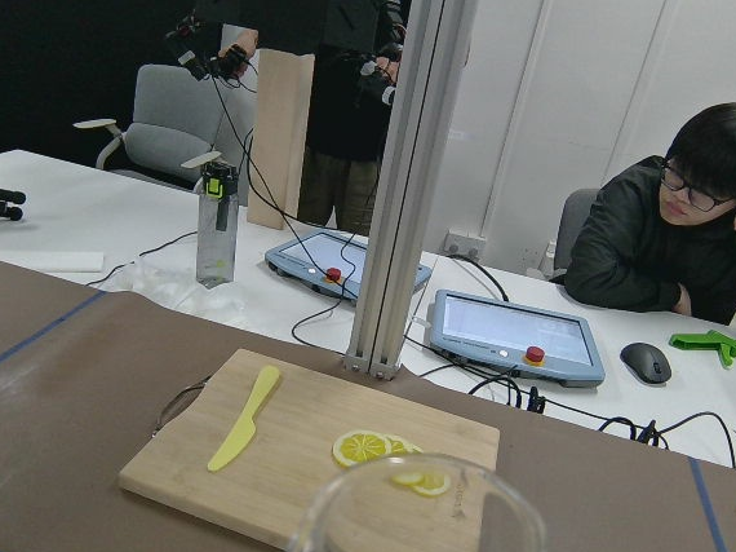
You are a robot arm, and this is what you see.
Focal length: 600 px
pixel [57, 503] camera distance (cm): 51.6
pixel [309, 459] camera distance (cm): 58.9
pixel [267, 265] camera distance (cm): 123.7
